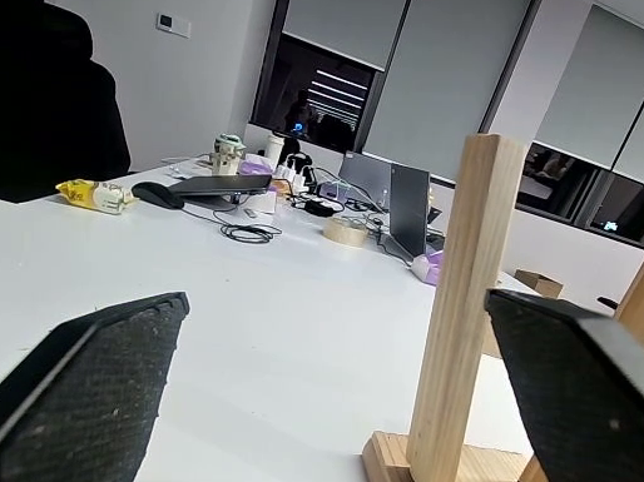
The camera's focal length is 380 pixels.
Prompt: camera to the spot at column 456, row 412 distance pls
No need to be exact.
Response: 8 inches

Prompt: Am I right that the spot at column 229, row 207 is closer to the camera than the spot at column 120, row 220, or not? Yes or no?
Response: no

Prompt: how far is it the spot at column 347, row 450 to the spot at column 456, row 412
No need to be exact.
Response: 4 inches

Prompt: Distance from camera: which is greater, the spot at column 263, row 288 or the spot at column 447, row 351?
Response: the spot at column 263, row 288

